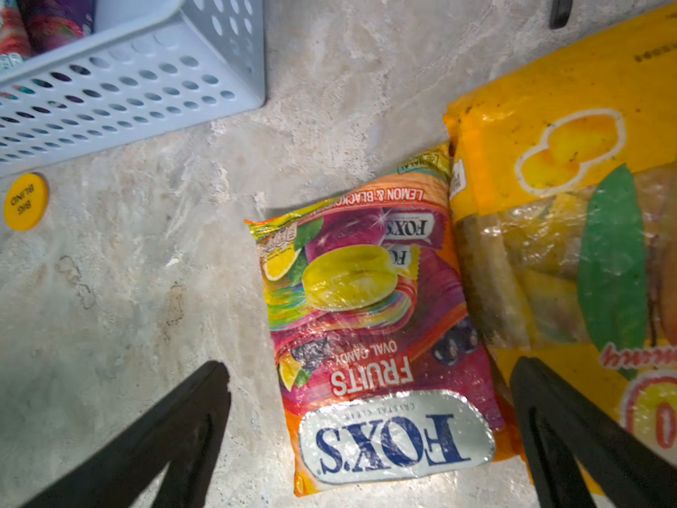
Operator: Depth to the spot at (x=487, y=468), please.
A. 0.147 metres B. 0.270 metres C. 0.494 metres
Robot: A. 0.147 metres
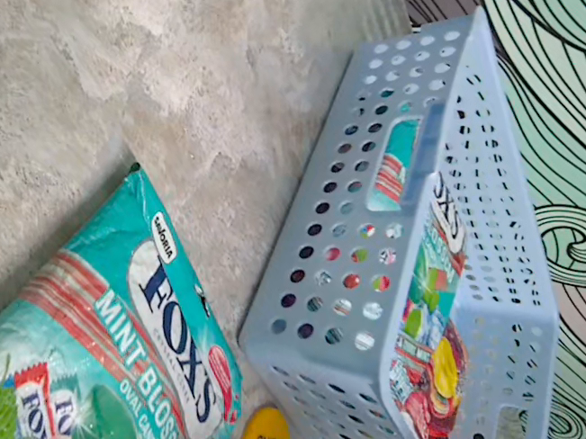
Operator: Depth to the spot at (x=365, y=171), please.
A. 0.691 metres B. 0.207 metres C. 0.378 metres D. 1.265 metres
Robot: C. 0.378 metres
